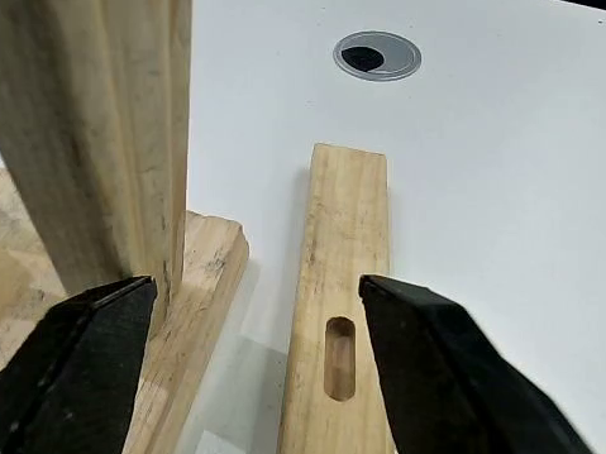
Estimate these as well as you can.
How far is the surface at column 292, row 159 away from the surface at column 348, row 80? In cm, please. Reply in plain English.
Looks like 8.2 centimetres.
the surface at column 292, row 159 or the surface at column 401, row 108 nearer to camera
Reply in plain English.
The surface at column 292, row 159 is in front.
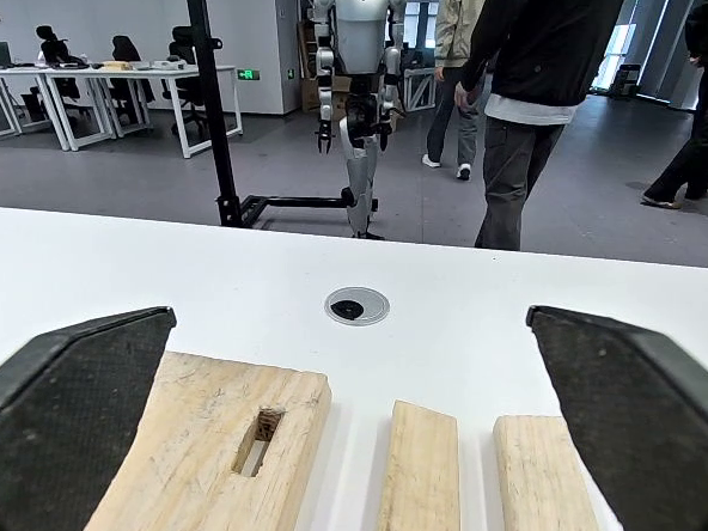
How far is the surface at column 218, row 471 away from the surface at column 459, row 343? In cm, please. Reply in plain English.
Looks like 19.3 centimetres.
the surface at column 476, row 366 or the surface at column 370, row 278 nearer to camera
Reply in plain English.
The surface at column 476, row 366 is in front.
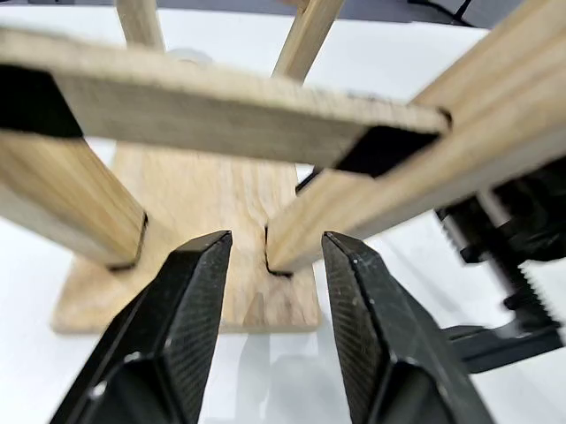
How far is the surface at column 13, row 345 away from the surface at column 157, row 181? In cm, please. Reply in plain English.
Looks like 12.3 centimetres.
the surface at column 203, row 167 or the surface at column 13, row 345 nearer to camera
Reply in plain English.
The surface at column 13, row 345 is in front.
